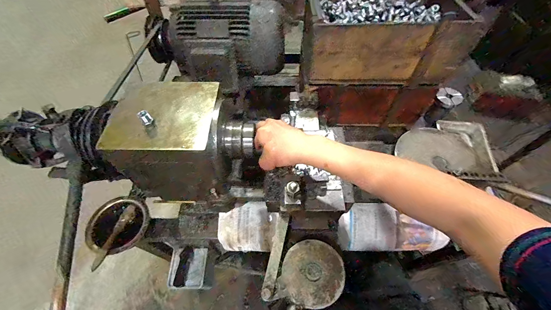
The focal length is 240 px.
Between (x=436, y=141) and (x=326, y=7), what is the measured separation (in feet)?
1.36

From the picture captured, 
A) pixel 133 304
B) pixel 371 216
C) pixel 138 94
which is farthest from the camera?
pixel 133 304

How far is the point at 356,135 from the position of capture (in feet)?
2.55

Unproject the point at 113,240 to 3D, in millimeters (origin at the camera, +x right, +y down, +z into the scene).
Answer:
(-369, 195, 546)

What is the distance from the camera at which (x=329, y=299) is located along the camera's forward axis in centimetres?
36.9

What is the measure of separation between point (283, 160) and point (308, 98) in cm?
27.2

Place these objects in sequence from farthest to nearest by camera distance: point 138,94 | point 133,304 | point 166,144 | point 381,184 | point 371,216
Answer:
1. point 133,304
2. point 371,216
3. point 138,94
4. point 166,144
5. point 381,184

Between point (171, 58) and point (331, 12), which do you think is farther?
point (171, 58)

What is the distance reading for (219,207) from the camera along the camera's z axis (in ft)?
1.65

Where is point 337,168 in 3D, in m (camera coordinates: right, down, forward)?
(0.088, 0.020, 0.343)

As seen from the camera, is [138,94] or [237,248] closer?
[138,94]

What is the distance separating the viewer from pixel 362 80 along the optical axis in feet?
2.02

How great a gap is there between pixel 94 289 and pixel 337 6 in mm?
1544

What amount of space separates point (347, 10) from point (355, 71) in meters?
0.14

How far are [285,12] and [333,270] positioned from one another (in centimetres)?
113.9

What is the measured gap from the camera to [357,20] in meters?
0.55

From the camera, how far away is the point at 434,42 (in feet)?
1.75

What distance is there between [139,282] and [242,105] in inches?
43.97

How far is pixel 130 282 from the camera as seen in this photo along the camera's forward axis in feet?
3.99

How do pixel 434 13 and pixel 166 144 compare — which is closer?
pixel 166 144

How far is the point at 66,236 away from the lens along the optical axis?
38.1cm

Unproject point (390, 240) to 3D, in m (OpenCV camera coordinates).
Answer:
(0.272, 0.201, 0.567)

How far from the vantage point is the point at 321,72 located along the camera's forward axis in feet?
1.94
